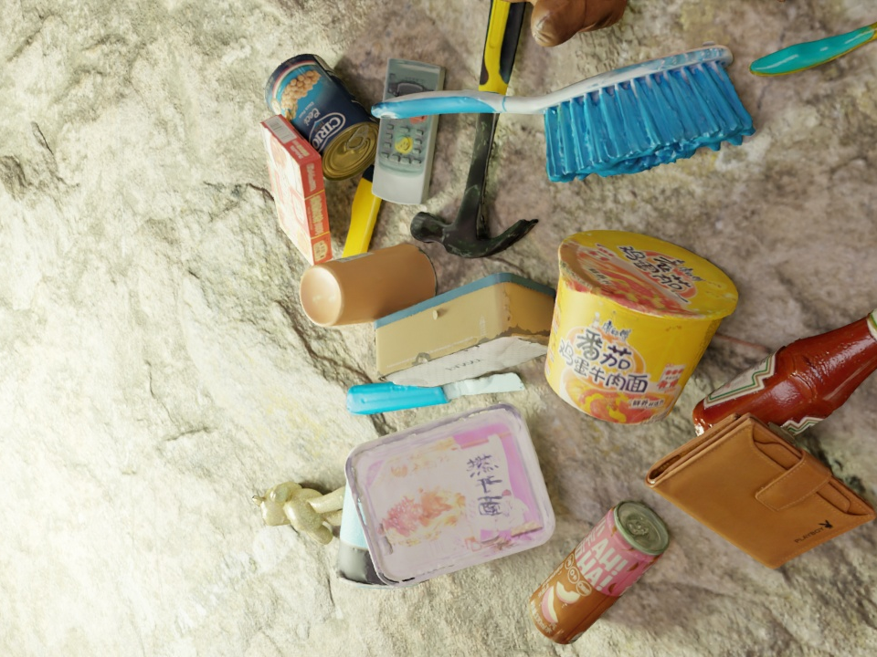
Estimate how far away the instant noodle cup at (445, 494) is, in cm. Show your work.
Edge pixels: (337, 558), (549, 497)
True size across the view ≈ 20.8 cm
Size in the image = √((549 - 337)² + (558 - 497)²) = 221 px
Focal length ≈ 840 px
Distance from the camera = focal length · true size / size in the image = 840 · 20.8 / 221 = 79.1 cm
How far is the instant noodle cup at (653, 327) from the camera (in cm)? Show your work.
Edge pixels: (638, 233), (638, 424)
True size across the view ≈ 14.9 cm
Size in the image = 424 - 233 = 191 px
Distance from the camera = focal length · true size / size in the image = 840 · 14.9 / 191 = 65.5 cm
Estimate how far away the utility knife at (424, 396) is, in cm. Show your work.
Edge pixels: (346, 402), (521, 380)
True size across the view ≈ 18.0 cm
Size in the image = √((521 - 346)² + (402 - 380)²) = 176 px
Distance from the camera = focal length · true size / size in the image = 840 · 18.0 / 176 = 85.9 cm
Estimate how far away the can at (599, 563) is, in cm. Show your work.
Edge pixels: (655, 513), (540, 633)
True size across the view ≈ 14.7 cm
Size in the image = √((655 - 540)² + (633 - 513)²) = 166 px
Distance from the camera = focal length · true size / size in the image = 840 · 14.7 / 166 = 74.4 cm
